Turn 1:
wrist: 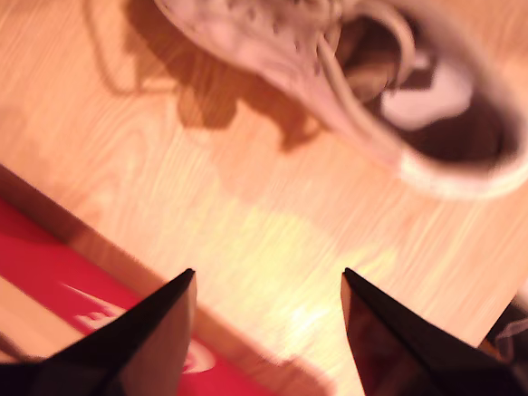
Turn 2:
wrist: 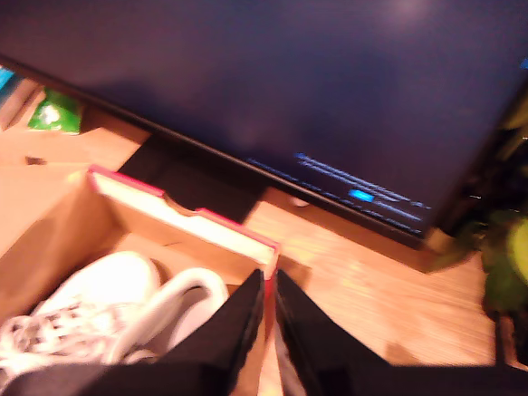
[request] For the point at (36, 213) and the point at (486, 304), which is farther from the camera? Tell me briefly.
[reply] I'd go with the point at (486, 304).
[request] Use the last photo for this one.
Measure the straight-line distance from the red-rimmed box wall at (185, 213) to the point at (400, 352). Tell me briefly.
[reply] About 26.6 centimeters, straight-line.
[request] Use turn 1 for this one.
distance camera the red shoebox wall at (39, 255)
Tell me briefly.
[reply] Around 27.2 centimeters.
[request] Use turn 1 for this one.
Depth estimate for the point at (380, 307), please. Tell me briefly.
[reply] The point at (380, 307) sits about 10.2 centimeters away.
